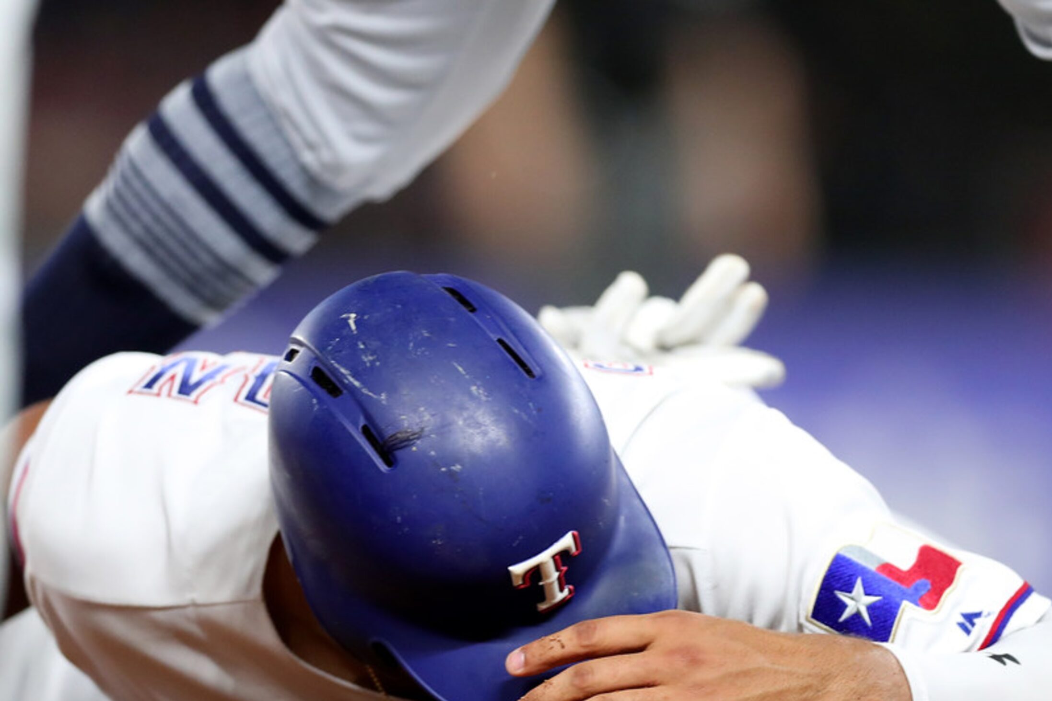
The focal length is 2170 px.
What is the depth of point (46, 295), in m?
1.436
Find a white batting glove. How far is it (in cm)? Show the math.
Pixel: (674, 327)
Opposite edges: (539, 321), (752, 329)
Apparent span = √((752 − 539)² + (329 − 321)²) = 213 px
Actual span ≈ 15.9 cm
Depth = focal length × actual span / apparent span = 2170 × 15.9 / 213 = 162.0 cm
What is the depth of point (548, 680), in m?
1.021
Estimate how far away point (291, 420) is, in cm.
105.4
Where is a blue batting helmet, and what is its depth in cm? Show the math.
Pixel: (451, 487)
Opposite edges: (338, 293), (536, 682)
Apparent span = √((536 − 338)² + (682 − 293)²) = 436 px
Actual span ≈ 21.2 cm
Depth = focal length × actual span / apparent span = 2170 × 21.2 / 436 = 105.5 cm
